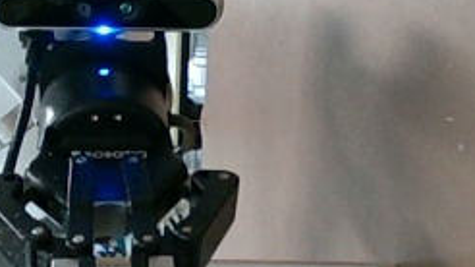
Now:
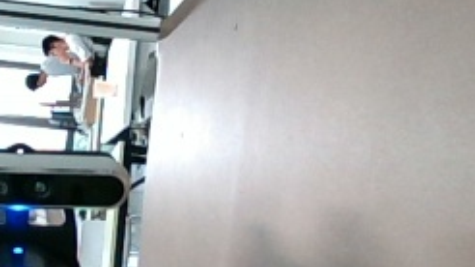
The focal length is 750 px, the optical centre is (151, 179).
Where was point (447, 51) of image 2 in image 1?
out of view
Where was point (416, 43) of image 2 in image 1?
out of view
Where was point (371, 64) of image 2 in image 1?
out of view
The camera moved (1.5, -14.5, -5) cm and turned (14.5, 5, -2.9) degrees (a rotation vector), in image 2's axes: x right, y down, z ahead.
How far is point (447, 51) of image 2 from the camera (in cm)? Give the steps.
In image 1: out of view, so can't triangulate
Depth by eye ≈ 32.5 cm
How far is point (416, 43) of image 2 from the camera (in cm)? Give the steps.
In image 1: out of view, so can't triangulate
Depth by eye ≈ 35.6 cm
